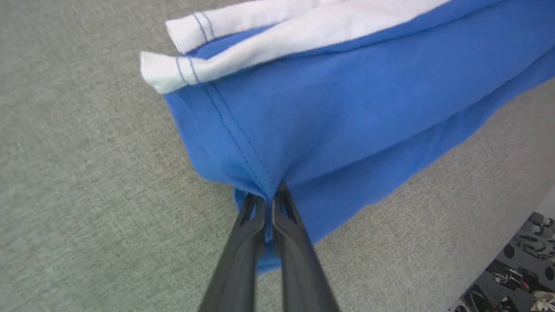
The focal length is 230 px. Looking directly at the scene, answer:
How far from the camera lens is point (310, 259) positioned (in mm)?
64

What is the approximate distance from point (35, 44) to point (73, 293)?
13.7cm

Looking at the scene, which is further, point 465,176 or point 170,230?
point 465,176

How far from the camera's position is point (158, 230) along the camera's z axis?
0.12 metres

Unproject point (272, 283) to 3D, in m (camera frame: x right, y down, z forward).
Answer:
(-0.003, 0.070, 0.127)

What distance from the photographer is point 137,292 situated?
114 millimetres

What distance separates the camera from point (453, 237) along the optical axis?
16.1 cm

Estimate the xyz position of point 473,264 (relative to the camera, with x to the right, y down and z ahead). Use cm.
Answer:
(14.8, 8.3, 17.0)

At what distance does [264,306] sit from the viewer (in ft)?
0.41

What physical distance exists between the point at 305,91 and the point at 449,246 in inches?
6.01

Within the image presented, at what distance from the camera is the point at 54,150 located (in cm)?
11.4

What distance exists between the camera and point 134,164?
0.12 meters

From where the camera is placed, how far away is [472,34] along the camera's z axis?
0.463ft

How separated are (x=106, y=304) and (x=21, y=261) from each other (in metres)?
0.05

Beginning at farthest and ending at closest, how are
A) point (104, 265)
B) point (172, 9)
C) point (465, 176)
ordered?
point (465, 176) > point (172, 9) > point (104, 265)

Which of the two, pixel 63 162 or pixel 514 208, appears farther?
pixel 514 208

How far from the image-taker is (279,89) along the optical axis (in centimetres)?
10.9

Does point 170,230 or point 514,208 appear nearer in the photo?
point 170,230

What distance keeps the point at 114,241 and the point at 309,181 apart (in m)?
0.10

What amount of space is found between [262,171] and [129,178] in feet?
0.24

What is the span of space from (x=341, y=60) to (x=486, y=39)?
0.11 metres

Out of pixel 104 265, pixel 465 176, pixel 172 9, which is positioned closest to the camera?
pixel 104 265

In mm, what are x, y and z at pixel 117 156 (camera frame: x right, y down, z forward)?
(-84, 0, 120)
